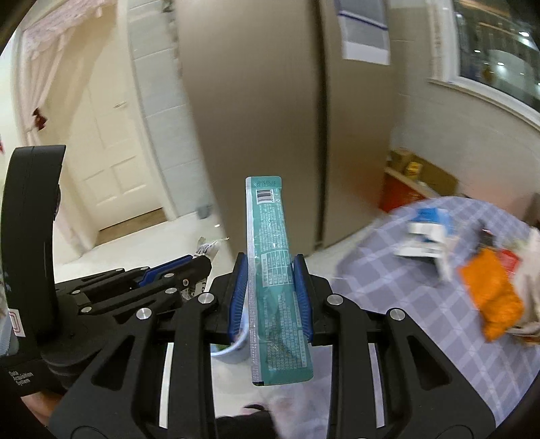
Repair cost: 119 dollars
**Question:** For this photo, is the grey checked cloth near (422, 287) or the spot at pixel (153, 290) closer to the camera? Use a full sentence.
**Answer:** Between the grey checked cloth near (422, 287) and the spot at pixel (153, 290), the one closer to the camera is the spot at pixel (153, 290).

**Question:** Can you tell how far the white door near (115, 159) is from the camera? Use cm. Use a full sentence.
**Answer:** From the viewpoint of this photo, the white door near (115, 159) is 125.7 centimetres away.

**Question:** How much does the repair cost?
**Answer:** 119 dollars

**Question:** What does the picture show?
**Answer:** A black gripper holds a long teal object in a kitchen-like room, with a tall bronze-grey appliance behind it and a cloth-covered table of clutter on the right.

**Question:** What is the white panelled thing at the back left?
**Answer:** Door

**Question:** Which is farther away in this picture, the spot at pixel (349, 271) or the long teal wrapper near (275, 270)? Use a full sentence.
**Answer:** Comparing how far the spot at pixel (349, 271) and the long teal wrapper near (275, 270) are from the camera, the farther is the spot at pixel (349, 271).

